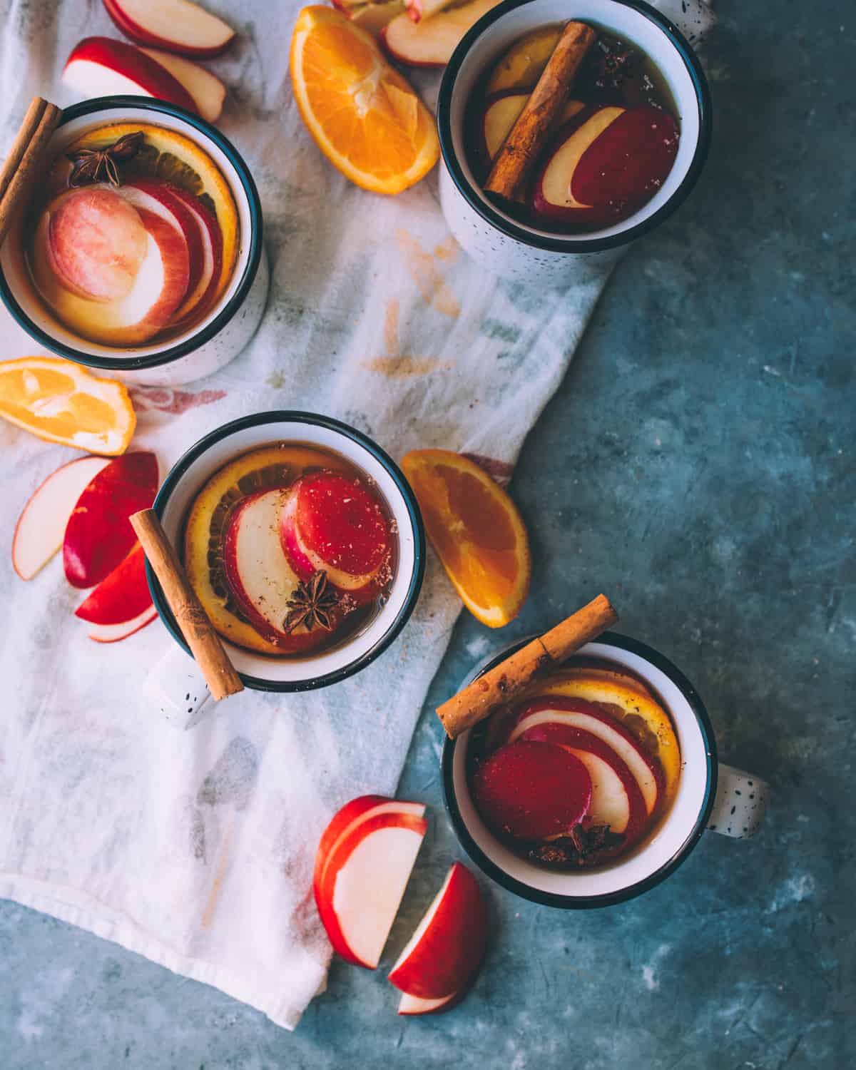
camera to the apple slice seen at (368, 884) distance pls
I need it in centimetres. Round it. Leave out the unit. 46
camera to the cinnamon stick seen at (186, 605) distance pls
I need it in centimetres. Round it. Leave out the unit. 39
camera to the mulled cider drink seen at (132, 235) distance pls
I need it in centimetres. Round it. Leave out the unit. 42
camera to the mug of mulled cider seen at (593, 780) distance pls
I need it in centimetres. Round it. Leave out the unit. 43
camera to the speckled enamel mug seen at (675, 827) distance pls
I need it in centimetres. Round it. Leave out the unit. 42
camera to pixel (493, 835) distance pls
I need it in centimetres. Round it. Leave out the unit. 43
